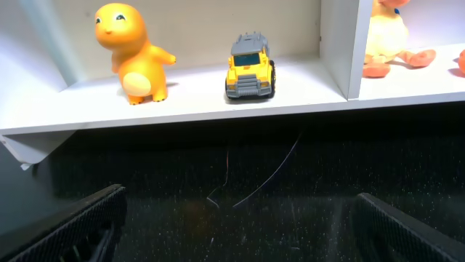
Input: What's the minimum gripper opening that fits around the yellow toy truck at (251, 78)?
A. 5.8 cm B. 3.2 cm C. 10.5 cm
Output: A
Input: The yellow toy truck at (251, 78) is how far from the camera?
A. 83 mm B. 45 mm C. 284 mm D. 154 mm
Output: C
